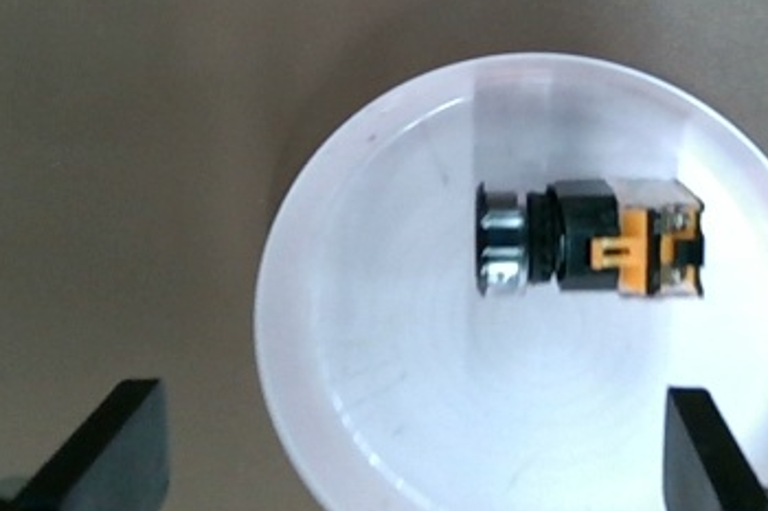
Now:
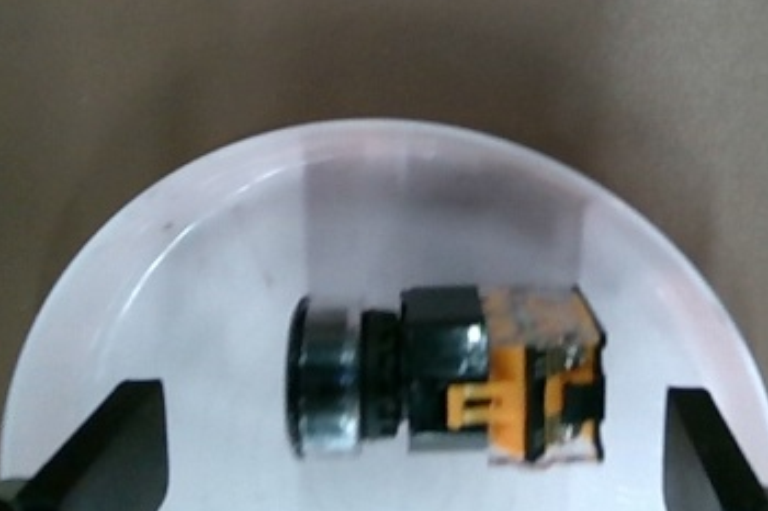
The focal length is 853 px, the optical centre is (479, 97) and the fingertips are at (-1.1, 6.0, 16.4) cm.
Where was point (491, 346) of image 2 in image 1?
[622, 211]
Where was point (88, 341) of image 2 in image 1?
[314, 225]
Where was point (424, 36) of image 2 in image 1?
out of view
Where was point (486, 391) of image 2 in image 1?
[618, 243]
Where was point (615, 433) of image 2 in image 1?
[710, 278]
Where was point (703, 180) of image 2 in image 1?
out of view
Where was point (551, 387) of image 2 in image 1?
[665, 241]
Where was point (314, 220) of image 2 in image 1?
[481, 131]
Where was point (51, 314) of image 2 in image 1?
[291, 203]
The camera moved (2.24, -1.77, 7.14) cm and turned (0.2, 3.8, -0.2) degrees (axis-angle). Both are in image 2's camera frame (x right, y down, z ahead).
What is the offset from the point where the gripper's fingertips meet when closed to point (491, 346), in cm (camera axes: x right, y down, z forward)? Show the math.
Same point in image 1: (622, 211)
Lens distortion: small
With the camera's turn undone = (622, 211) rotated by (-0.2, -3.8, 0.2) degrees = (564, 213)
Disparity in y = 213 - 346 = -133 px
Pixels from centre = 213 - 97 = 116 px
Depth = (focal length · move down - pixels from centre · move ahead) / disparity = (853 · (-1.77) - 116 · 7.14) / (-133) = (-1509.81 - 828.24) / (-133) = -2338.05 / (-133) = 17.6 cm
Right of the camera = (x - centre x) · depth / focal length = (491 - 479) · 17.6 / 853 = 0.2 cm
Down from the camera = (y - centre y) · depth / focal length = (346 - 97) · 17.6 / 853 = 5.1 cm
From the fingertips = (right, down, depth) - fingertips = (0.2, 5.1, 17.6) - (-1.1, 6.0, 16.4) = (1.3, -0.9, 1.2) cm
If I closed now, would that point be between the fingertips? maybe
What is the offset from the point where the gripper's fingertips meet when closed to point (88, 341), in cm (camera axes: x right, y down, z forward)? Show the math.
Same point in image 1: (314, 225)
Lens distortion: small
With the camera's turn undone = (314, 225) rotated by (-0.2, -3.8, 0.2) degrees = (254, 229)
Disparity in x = 254 - 88 = 166 px
Pixels from centre = 254 - 479 = -225 px
Depth = (focal length · move right - pixels from centre · move ahead) / disparity = (853 · 2.24 - (-225) · 7.14) / 166 = (1910.72 - (-1606.5)) / 166 = 3517.22 / 166 = 21.2 cm
Right of the camera = (x - centre x) · depth / focal length = (88 - 479) · 21.2 / 853 = -9.7 cm
Down from the camera = (y - centre y) · depth / focal length = (341 - 97) · 21.2 / 853 = 6.1 cm
From the fingertips = (right, down, depth) - fingertips = (-9.7, 6.1, 21.2) - (-1.1, 6.0, 16.4) = (-8.6, 0.1, 4.8) cm
If I closed now, would that point be between the fingertips? no
